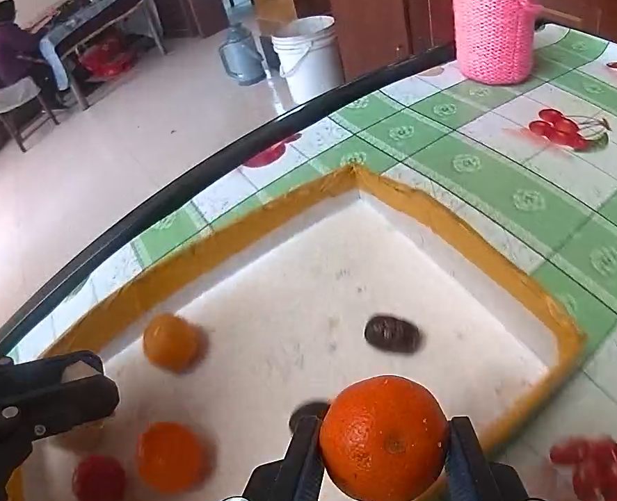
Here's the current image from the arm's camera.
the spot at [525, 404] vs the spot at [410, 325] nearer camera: spot at [525, 404]
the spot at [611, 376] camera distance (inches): 6.6
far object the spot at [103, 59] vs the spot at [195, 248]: spot at [103, 59]
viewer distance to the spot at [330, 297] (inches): 9.7
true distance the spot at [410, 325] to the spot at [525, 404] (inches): 3.1
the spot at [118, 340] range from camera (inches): 10.1
